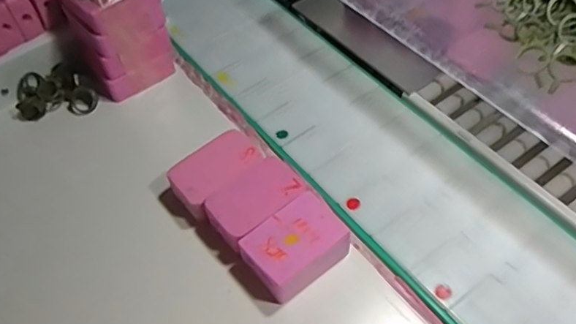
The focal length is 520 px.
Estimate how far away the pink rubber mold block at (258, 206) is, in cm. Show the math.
Opposite edges: (217, 231), (287, 165)
Physical span ≈ 7.4 cm
Apparent span = √((287 - 217)² + (231 - 165)²) = 96 px
Distance from the camera = focal length · physical span / apparent span = 520 · 7.4 / 96 = 40.1 cm
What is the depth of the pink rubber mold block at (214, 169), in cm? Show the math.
Opposite edges: (180, 203), (247, 136)
Physical span ≈ 7.7 cm
Apparent span = √((247 - 180)² + (203 - 136)²) = 95 px
Distance from the camera = focal length · physical span / apparent span = 520 · 7.7 / 95 = 42.1 cm
